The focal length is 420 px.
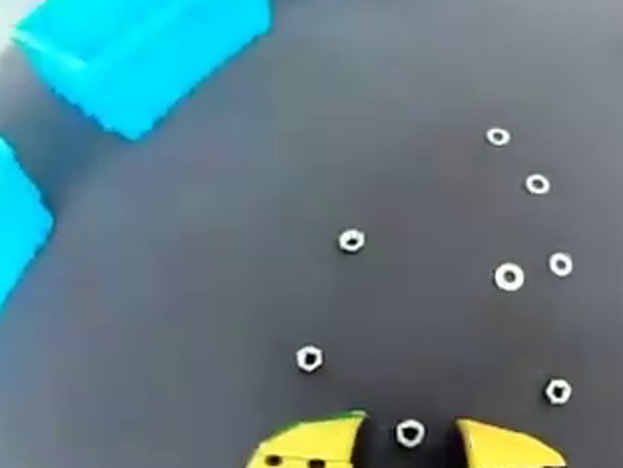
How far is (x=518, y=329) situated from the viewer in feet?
0.426

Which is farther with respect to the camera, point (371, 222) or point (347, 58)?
point (347, 58)

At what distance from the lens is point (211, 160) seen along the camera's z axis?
0.188 meters

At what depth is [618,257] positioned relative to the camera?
0.135m

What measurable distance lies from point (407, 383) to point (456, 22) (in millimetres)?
204

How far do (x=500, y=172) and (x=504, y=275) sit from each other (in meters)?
0.048

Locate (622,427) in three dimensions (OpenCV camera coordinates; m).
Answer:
(0.101, 0.068, 0.104)

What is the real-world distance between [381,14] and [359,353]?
0.197 meters

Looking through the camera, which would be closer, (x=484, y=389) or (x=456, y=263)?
(x=484, y=389)

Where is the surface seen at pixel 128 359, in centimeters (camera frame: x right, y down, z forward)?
(-7.3, 4.6, 14.8)

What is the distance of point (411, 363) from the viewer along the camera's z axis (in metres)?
0.131

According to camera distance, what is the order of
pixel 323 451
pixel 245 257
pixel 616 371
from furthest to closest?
pixel 245 257 → pixel 616 371 → pixel 323 451

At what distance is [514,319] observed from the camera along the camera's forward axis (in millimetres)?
132

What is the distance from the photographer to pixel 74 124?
0.225m

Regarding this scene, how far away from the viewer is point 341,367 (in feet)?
0.443

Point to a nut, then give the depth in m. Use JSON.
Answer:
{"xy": [411, 433], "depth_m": 0.121}

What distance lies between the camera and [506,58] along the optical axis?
0.198m

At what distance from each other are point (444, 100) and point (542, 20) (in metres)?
0.111
